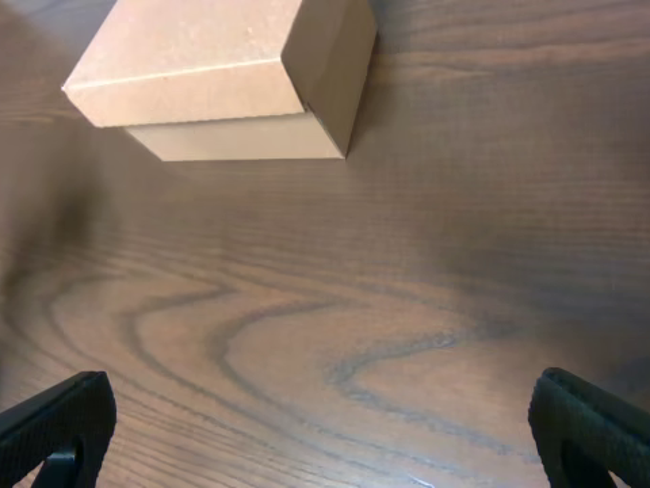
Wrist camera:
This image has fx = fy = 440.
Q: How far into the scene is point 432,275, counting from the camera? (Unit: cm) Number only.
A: 27.5
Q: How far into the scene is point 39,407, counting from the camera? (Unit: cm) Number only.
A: 7.6
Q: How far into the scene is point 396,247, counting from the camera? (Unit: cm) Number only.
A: 29.2
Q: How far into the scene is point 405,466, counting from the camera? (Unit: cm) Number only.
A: 24.0
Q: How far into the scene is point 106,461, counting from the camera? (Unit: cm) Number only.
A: 31.7
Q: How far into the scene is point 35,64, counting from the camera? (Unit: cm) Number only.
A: 62.5
